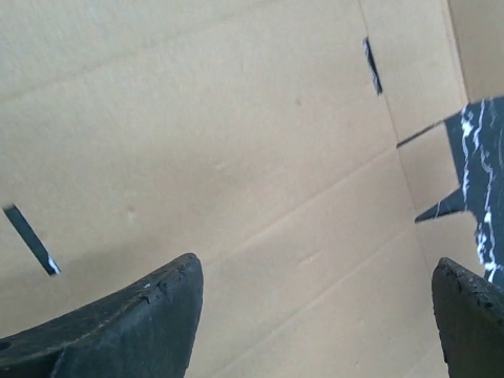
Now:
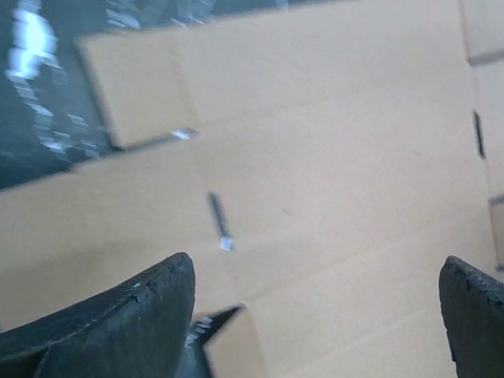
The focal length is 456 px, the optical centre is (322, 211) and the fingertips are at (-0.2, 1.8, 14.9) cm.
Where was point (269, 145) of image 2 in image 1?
[82, 123]
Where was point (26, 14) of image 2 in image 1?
out of view
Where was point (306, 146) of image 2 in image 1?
[139, 116]
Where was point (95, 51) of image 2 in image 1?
out of view
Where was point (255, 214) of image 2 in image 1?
[82, 220]
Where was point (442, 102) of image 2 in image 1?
[318, 29]
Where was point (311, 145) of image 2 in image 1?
[147, 114]
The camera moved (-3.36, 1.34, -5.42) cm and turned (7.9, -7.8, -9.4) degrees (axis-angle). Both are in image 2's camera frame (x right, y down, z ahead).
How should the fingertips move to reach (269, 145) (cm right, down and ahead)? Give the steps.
In image 1: (82, 123)
Lens distortion: small
Corrected for the turn = (82, 123) rotated by (-7.9, 7.8, 9.4) degrees = (171, 160)
Shift in x = 171 - 269 = -98 px
Pixels from centre = 171 - 322 = -151 px
Depth = (focal length × move right - pixels from centre × move ahead) / shift = (456 × (-3.36) - (-151) × (-5.42)) / (-98) = (-1532.16 - 818.42) / (-98) = -2350.58 / (-98) = 24.0 cm
Right of the camera = (x - centre x) × depth / focal length = (269 - 322) × 24.0 / 456 = -2.8 cm
Down from the camera = (y - centre y) × depth / focal length = (145 - 211) × 24.0 / 456 = -3.5 cm
From the fingertips = (right, down, depth) - fingertips = (-2.8, -3.5, 24.0) - (-0.2, 1.8, 14.9) = (-2.6, -5.3, 9.1) cm
Between the fingers? no
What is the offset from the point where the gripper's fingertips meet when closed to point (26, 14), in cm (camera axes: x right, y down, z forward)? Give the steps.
In image 1: out of view, so can't triangulate
Estimated depth ≈ 18.4 cm
Right of the camera ≈ -12.1 cm
Down from the camera ≈ -8.1 cm
From the fingertips = (right, down, depth) - fingertips = (-12.1, -8.1, 18.4) - (-0.2, 1.8, 14.9) = (-11.9, -9.9, 3.5) cm
Between the fingers? no
